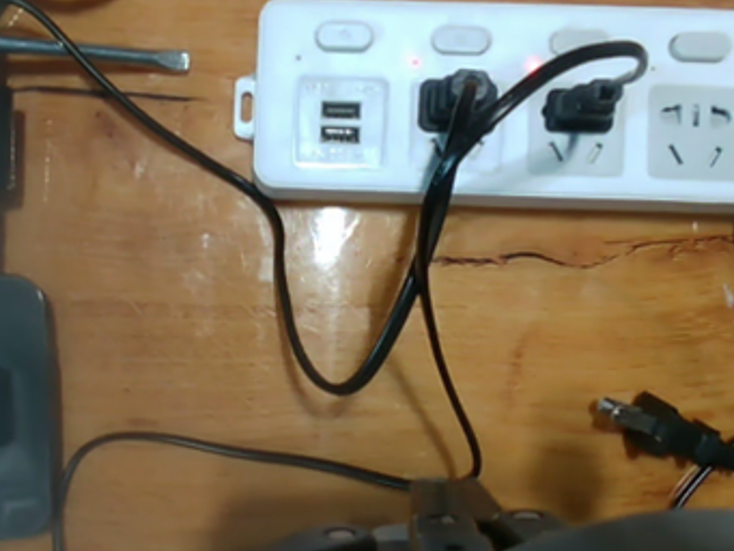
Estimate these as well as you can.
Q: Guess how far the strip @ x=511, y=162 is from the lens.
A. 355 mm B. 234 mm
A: A
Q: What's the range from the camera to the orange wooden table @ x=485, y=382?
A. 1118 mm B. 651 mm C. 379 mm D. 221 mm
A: C
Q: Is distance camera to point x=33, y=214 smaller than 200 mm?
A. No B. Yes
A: A
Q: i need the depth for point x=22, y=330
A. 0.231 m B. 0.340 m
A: B
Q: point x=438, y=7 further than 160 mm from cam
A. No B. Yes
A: B
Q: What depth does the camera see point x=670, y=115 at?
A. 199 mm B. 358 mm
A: B
